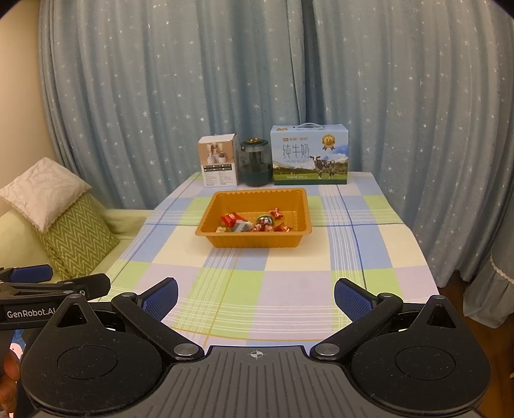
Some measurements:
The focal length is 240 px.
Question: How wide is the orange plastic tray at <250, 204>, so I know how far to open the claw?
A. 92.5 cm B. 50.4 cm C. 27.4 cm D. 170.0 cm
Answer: C.

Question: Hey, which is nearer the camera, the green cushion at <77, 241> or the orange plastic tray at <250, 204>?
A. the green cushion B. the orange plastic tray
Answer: B.

